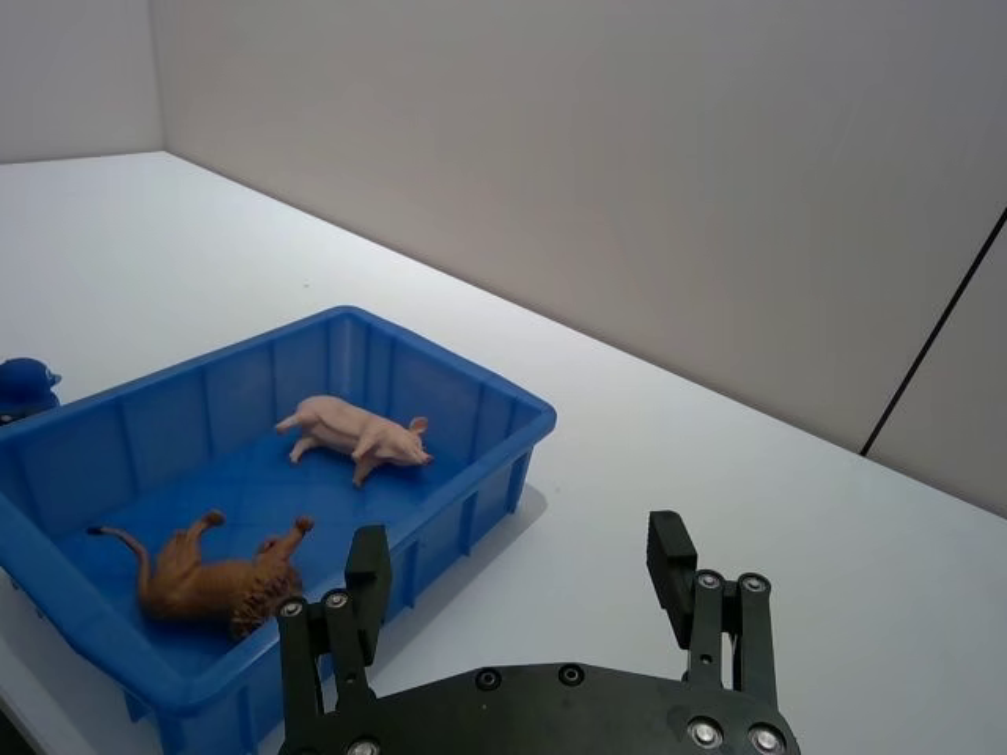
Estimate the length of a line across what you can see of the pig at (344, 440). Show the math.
Real size: about 9.7 cm
Edge pixels: (277, 424), (430, 461)
Size in the image = sqrt((430 - 277)^2 + (461 - 424)^2) = 157 px
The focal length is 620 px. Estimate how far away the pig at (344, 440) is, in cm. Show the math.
Distance from the camera = focal length * real size / size in the image = 620 * 9.7 / 157 = 38.3 cm
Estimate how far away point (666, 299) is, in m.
0.562
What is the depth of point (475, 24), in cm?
56.7
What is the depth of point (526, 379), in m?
0.525
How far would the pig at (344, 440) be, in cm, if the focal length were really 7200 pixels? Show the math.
Distance from the camera = focal length * real size / size in the image = 7200 * 9.7 / 157 = 444.8 cm
